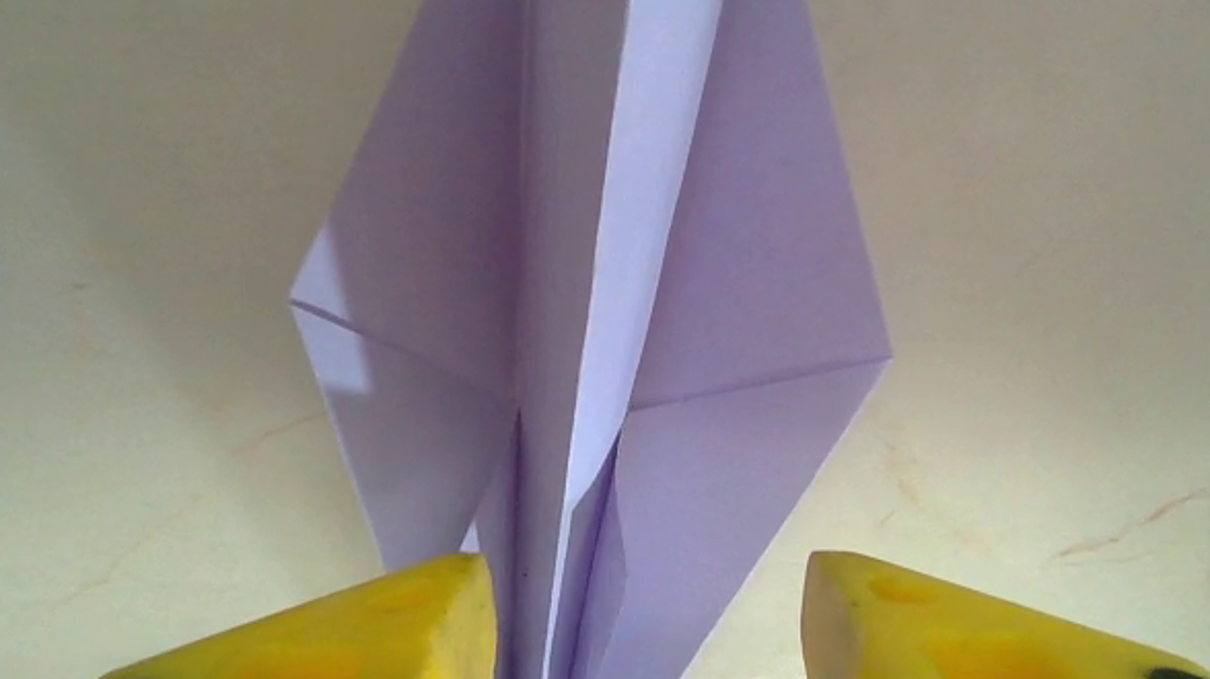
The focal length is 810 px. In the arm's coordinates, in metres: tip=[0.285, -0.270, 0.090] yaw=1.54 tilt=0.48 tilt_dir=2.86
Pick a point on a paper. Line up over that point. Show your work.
Paper: at (540, 381)
Spot straight below the gripper: (601, 471)
Offset right in the image ≈ -0.012 m
Offset up in the image ≈ 0.021 m
Image right, in the arm's axes = (cos(yaw), sin(yaw)) = (cos(1.54), sin(1.54)) = (0.031, 1.000)
Image up, in the arm's axes = (-sin(yaw), cos(yaw)) = (-1.000, 0.031)
Move = offset right × image right + offset up × image up = -0.012 × (0.031, 1.000) + 0.021 × (-1.000, 0.031) = (-0.021, -0.011) m
Goal = tip + move = (0.285, -0.270) + (-0.021, -0.011) = (0.264, -0.281) m
Distance to move = √((-0.021)² + (-0.011)²) = 0.024 m
Lined up before moving (within 0.02 m)? 0.024 ≥ 0.02, so no
